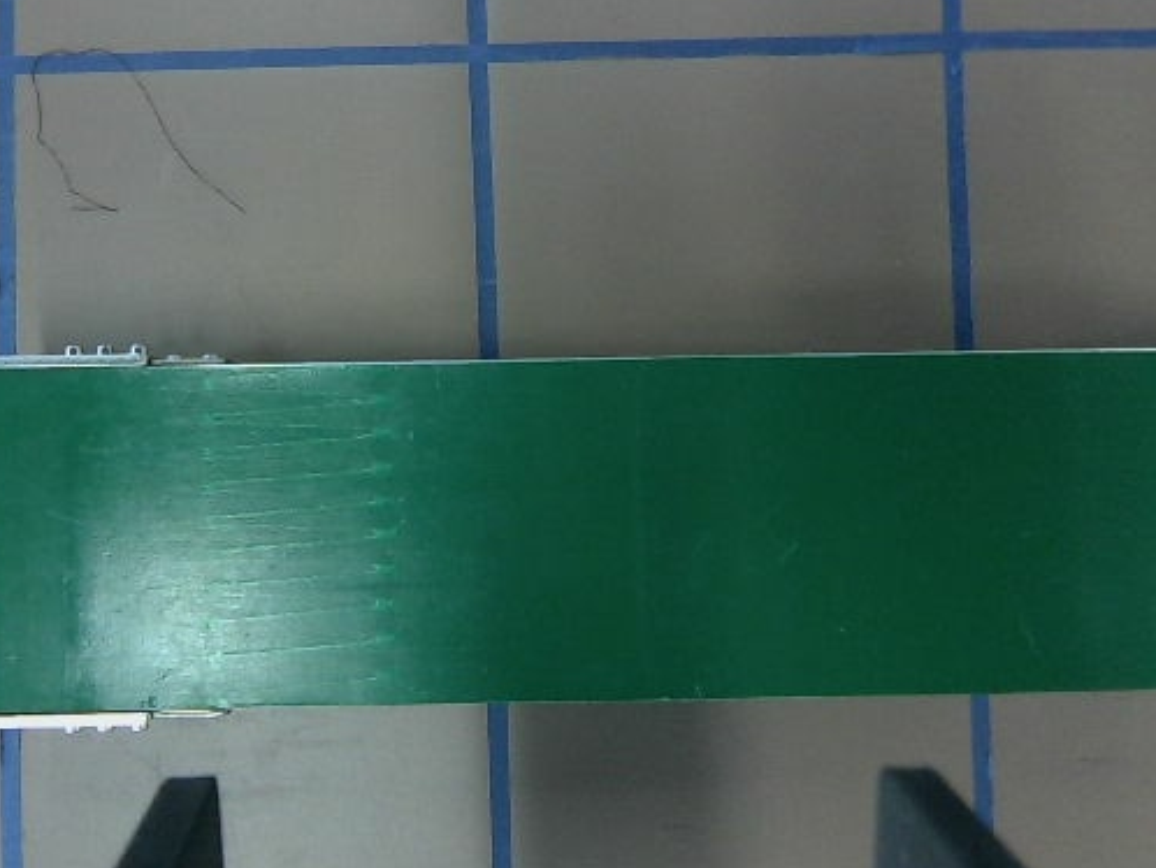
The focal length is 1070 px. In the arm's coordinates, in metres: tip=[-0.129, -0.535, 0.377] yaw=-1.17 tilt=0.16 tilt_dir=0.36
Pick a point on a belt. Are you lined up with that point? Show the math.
Belt: pixel (405, 534)
Spot straight below the gripper: (483, 583)
Offset right in the image ≈ -0.034 m
Offset up in the image ≈ 0.021 m
Image right, in the arm's axes = (cos(yaw), sin(yaw)) = (cos(-1.17), sin(-1.17)) = (0.390, -0.921)
Image up, in the arm's axes = (-sin(yaw), cos(yaw)) = (0.921, 0.390)
Move = offset right × image right + offset up × image up = -0.034 × (0.390, -0.921) + 0.021 × (0.921, 0.390) = (0.006, 0.040) m
Goal = tip + move = (-0.129, -0.535) + (0.006, 0.040) = (-0.123, -0.495) m
Length of the move = √(0.006² + 0.040²) = 0.040 m
Lined up (within 0.02 m)? 0.040 ≥ 0.02, so no
